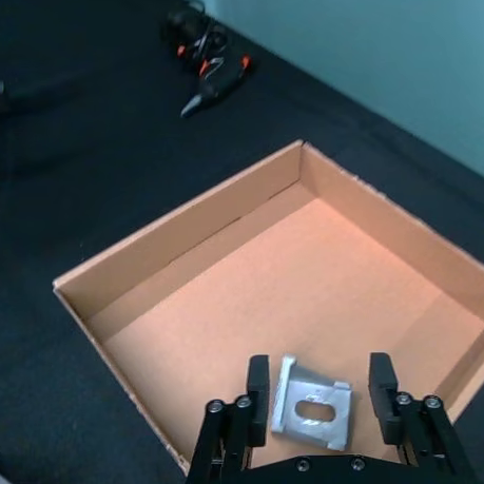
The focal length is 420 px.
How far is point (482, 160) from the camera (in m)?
0.674
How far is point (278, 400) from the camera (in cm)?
22.8
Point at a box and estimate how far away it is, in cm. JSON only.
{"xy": [294, 259], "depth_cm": 30.2}
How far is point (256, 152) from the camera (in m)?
0.379
